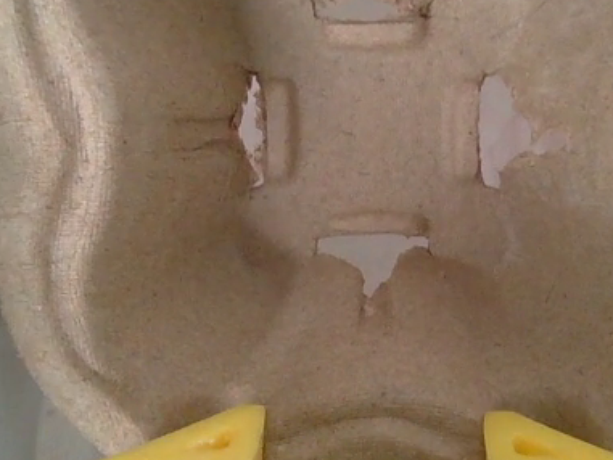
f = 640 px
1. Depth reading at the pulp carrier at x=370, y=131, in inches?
4.5
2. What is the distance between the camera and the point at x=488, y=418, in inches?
3.3
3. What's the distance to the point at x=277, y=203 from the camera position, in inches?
4.6
